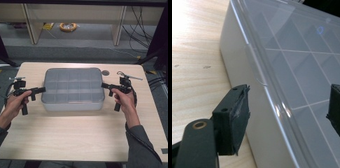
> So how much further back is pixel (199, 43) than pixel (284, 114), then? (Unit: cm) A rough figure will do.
About 11 cm.
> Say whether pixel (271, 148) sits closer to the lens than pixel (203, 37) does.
Yes.
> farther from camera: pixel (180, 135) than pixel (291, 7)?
No.
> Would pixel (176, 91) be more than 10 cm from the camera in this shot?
Yes.
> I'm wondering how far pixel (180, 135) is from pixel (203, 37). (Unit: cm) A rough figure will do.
The distance is about 14 cm.
